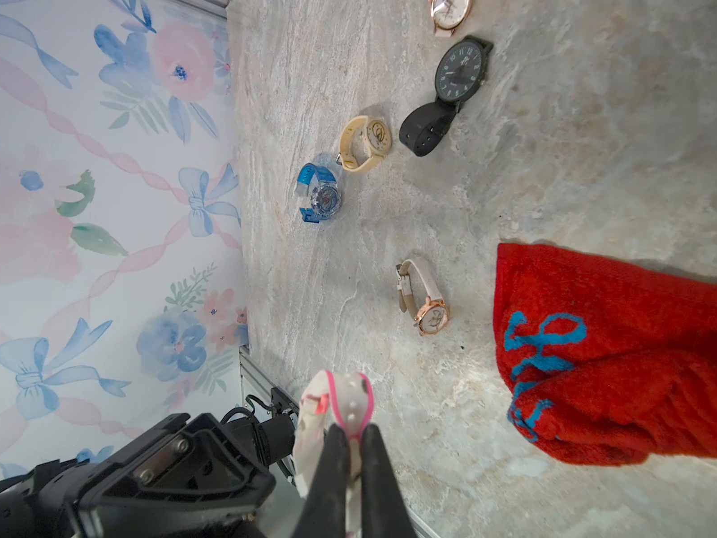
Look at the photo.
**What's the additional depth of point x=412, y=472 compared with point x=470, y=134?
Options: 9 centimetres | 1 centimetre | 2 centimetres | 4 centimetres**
9 centimetres

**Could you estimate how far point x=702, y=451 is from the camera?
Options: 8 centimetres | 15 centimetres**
15 centimetres

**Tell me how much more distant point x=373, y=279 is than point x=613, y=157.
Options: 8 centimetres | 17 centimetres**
17 centimetres

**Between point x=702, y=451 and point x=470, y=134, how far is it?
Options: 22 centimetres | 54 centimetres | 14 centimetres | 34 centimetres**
22 centimetres

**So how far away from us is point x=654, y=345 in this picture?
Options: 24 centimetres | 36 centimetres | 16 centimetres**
16 centimetres

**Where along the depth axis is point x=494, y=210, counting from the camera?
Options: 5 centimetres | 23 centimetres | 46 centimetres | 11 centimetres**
23 centimetres

